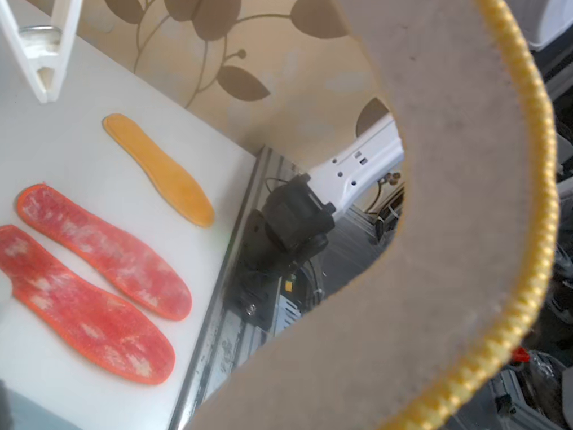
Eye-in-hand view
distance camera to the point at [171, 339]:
16.7 inches
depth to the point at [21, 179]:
16.0 inches
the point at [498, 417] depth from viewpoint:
28.7 inches
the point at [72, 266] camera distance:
15.4 inches
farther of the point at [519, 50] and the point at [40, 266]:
The point at [40, 266]
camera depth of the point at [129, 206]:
19.4 inches
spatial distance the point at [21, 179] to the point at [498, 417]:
31.5 inches
